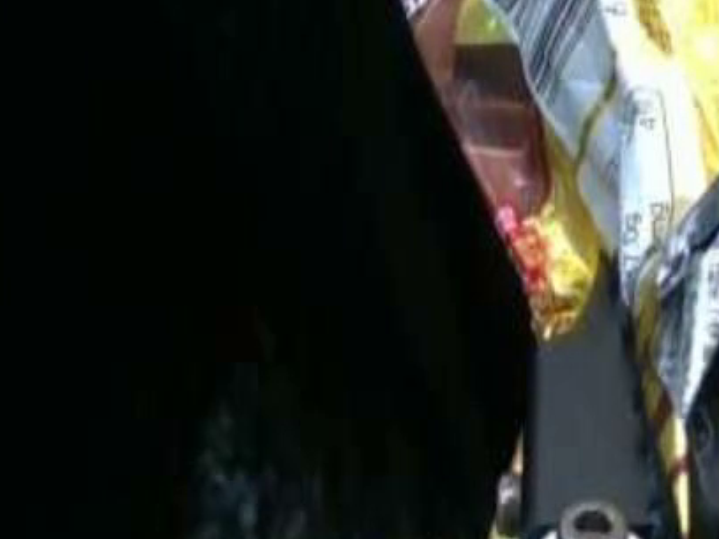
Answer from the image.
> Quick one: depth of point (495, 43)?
14.8 cm
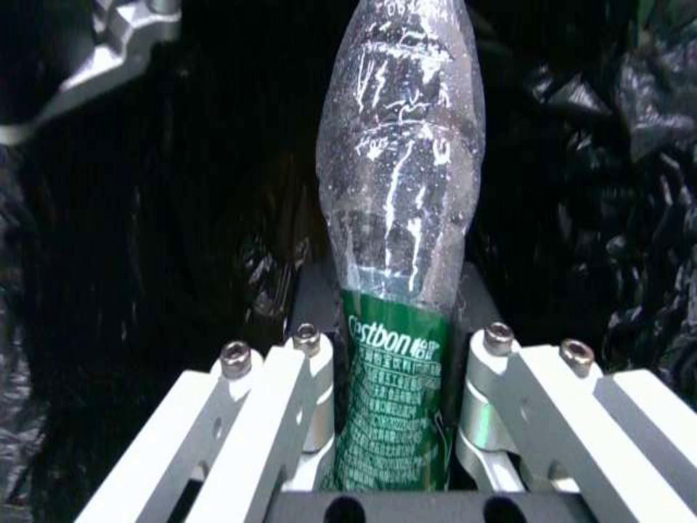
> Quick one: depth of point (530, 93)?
17.0 cm
